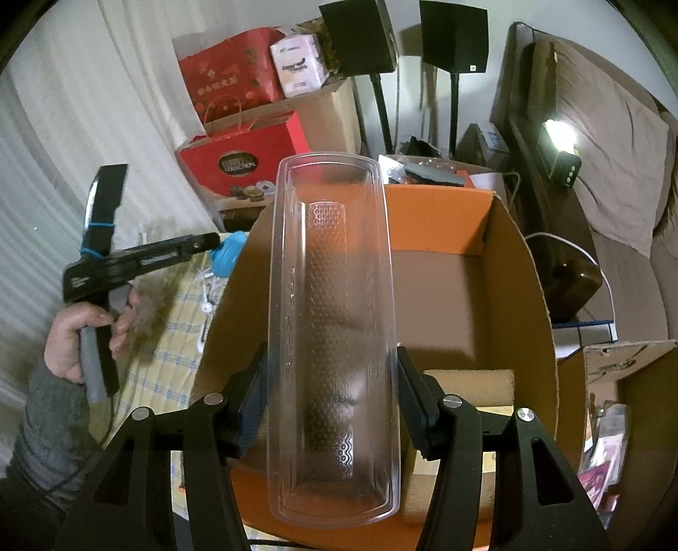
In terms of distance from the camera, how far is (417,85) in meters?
0.69

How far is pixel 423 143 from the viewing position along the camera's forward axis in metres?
0.76

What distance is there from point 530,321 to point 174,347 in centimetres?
39.5

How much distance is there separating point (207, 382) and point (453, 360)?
8.60 inches

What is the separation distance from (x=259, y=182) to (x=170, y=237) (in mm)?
330

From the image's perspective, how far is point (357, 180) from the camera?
0.14 metres

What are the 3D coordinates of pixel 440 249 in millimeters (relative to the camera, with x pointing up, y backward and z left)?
(37, -289, -128)

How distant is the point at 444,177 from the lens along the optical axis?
0.51m

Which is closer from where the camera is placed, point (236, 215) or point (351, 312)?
point (351, 312)

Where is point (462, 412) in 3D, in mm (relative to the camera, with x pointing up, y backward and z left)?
(-41, -67, -41)

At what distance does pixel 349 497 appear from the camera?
0.08 meters

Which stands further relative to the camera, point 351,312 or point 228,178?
point 228,178

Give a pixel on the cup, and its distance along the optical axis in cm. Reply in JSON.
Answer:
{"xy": [229, 251], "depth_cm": 30.2}

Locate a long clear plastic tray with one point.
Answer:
(333, 331)

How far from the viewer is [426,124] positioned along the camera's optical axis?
0.81m

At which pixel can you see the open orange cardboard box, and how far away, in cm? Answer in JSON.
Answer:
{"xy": [440, 211], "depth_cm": 24.4}

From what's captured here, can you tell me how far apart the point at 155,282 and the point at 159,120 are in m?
0.49

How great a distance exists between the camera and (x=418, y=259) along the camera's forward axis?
294mm

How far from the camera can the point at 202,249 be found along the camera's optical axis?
24.3cm

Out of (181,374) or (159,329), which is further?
(159,329)
